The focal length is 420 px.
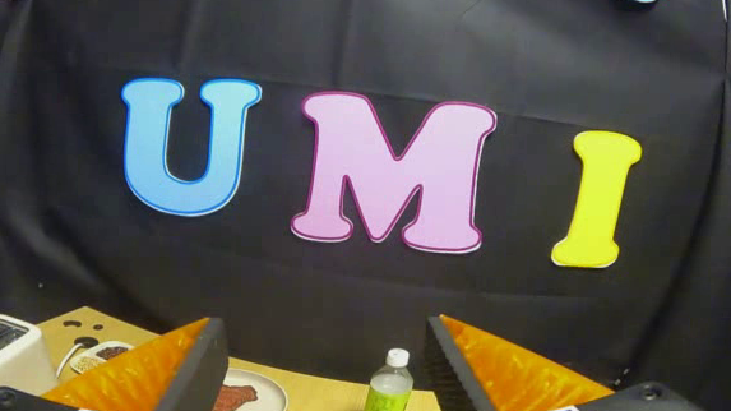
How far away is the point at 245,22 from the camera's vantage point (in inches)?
28.89

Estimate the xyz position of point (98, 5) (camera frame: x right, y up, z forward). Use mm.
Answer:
(-660, 553, 768)

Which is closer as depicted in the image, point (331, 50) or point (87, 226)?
point (331, 50)

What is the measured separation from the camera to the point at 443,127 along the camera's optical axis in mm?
718

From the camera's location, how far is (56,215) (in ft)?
2.816

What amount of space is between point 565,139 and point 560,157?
3.9 centimetres

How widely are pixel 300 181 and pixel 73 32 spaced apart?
760 millimetres

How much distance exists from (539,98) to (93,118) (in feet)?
3.138

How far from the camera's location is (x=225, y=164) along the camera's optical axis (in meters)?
0.775

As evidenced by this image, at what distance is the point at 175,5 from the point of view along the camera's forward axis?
74.7 centimetres

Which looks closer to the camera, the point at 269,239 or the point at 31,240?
the point at 269,239

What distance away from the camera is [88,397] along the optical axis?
81 millimetres

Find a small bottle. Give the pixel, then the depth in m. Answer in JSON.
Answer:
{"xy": [387, 398], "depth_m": 0.523}

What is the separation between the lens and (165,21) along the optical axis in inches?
29.64

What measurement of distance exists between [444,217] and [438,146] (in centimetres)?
14.6

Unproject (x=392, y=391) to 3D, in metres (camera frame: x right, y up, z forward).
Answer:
(0.041, -0.293, 0.523)

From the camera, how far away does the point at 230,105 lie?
0.757 m
